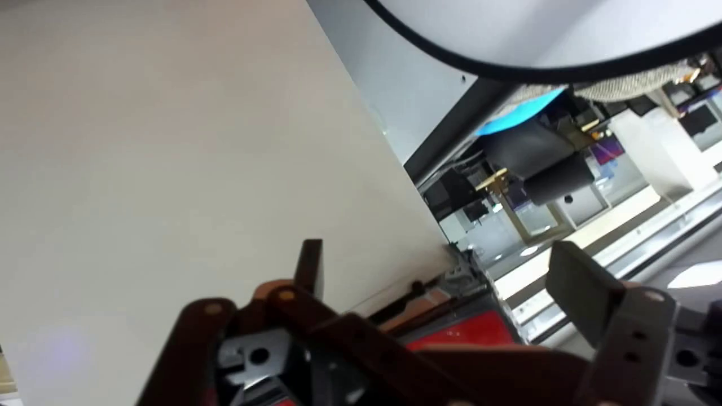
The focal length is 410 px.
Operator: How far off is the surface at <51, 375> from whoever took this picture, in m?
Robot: 0.419 metres.
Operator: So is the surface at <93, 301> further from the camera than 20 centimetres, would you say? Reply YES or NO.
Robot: YES.
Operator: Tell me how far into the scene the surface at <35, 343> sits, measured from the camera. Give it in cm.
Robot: 43.0 centimetres.
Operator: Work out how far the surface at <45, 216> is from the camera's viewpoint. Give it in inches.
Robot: 18.6 inches.
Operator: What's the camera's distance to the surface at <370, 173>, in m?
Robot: 0.508 metres.
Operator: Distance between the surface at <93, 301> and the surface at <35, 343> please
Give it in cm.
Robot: 6.5 centimetres.
